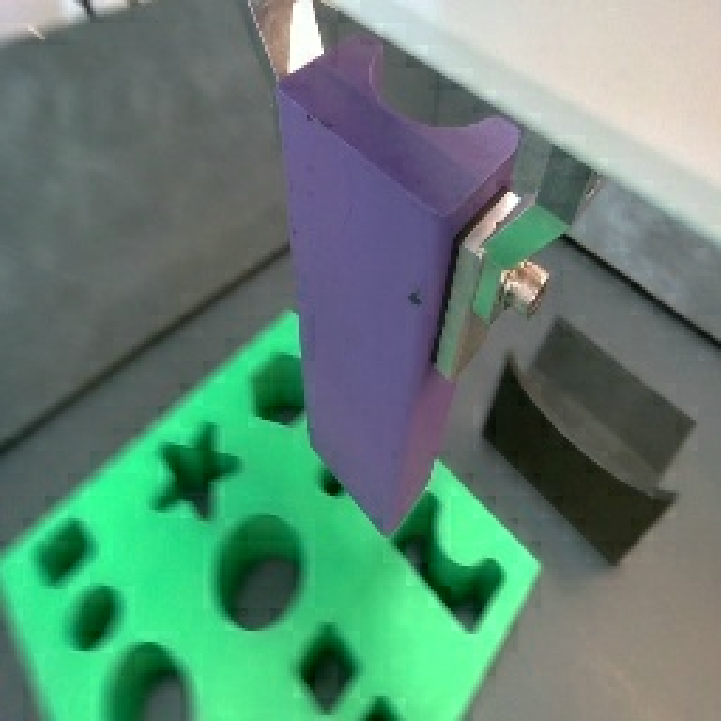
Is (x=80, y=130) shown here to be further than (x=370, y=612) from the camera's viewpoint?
Yes

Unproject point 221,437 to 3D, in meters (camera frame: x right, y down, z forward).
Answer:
(-0.090, 0.038, 0.302)

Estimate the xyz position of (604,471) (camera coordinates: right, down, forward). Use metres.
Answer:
(0.166, 0.054, 0.289)

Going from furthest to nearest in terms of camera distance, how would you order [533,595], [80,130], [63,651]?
[80,130] → [533,595] → [63,651]

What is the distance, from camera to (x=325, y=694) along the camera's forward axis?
0.264m

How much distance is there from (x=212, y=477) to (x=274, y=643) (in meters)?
0.121

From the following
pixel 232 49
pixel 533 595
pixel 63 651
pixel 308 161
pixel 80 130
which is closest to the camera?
pixel 308 161

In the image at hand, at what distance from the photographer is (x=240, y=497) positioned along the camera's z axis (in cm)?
28.1

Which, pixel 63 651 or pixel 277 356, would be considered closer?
pixel 63 651

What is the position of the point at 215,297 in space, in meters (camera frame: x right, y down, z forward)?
(-0.135, -0.049, 0.436)

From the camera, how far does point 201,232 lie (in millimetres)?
426

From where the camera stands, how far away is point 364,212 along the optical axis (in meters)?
0.123

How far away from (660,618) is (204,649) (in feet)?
0.972

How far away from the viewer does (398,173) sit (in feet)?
0.362

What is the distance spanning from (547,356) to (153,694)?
0.358m

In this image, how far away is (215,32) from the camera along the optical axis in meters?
0.433

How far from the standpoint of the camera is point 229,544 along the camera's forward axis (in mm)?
272

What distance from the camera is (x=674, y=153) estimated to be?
0.058 m

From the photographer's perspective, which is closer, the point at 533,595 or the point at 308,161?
the point at 308,161

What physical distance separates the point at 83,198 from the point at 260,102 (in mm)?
188

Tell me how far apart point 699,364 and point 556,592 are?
246mm

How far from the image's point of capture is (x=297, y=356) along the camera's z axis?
0.343m

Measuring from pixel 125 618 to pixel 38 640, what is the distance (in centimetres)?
4.4
